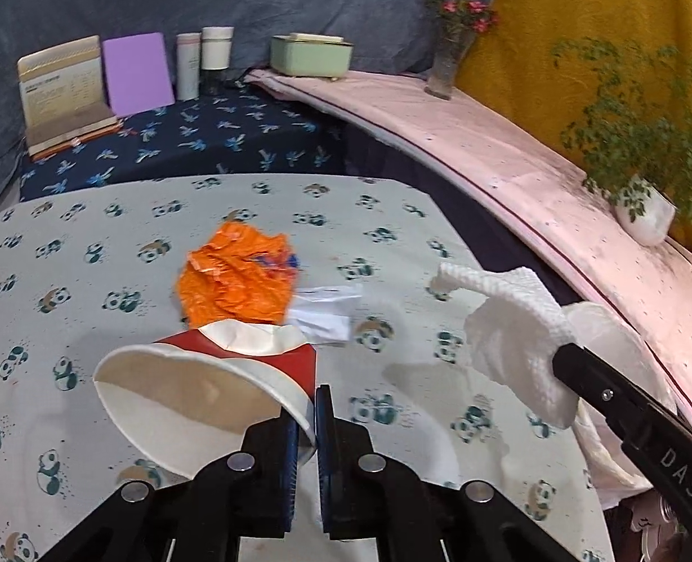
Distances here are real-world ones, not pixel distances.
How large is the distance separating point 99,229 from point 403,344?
34.9cm

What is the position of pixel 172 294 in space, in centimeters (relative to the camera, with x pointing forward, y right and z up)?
(27.7, -15.2, -1.0)

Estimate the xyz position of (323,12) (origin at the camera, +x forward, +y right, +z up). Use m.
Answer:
(0.812, -0.039, 0.812)

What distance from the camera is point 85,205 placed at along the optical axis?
13.65 inches

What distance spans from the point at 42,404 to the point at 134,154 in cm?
48.8

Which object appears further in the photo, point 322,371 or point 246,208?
point 246,208

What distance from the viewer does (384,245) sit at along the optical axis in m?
0.384

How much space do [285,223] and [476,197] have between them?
31.5 centimetres

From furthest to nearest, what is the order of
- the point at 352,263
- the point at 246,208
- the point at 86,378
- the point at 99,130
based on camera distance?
the point at 99,130 → the point at 246,208 → the point at 352,263 → the point at 86,378

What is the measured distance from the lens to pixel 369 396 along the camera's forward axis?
24.8 cm

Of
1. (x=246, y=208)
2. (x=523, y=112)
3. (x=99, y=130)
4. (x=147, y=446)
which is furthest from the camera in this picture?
(x=523, y=112)

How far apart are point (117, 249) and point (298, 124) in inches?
21.15

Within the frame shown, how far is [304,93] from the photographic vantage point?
28.69 inches

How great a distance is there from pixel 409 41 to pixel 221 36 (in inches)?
26.42

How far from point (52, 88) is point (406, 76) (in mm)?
1140

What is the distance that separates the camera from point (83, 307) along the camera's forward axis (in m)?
0.244

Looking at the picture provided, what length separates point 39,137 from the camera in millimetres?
457

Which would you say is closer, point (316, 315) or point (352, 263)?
point (316, 315)

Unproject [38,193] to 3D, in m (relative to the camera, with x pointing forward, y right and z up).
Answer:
(0.388, -0.497, 0.159)

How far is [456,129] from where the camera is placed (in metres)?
0.739

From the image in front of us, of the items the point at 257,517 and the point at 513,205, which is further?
the point at 513,205

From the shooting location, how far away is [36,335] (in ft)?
0.688

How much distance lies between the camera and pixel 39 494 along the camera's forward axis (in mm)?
127
